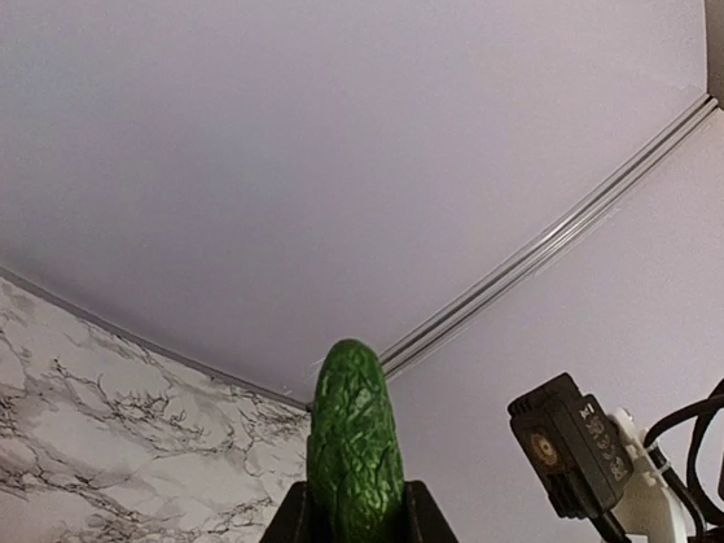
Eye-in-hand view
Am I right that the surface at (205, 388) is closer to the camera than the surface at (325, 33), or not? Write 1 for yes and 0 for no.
0
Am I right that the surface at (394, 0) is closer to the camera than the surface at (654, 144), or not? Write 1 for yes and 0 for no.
1
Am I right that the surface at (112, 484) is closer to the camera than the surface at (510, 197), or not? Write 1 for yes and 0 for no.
1
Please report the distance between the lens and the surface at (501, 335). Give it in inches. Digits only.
26.4
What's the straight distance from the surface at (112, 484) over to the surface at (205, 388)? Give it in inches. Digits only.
8.7
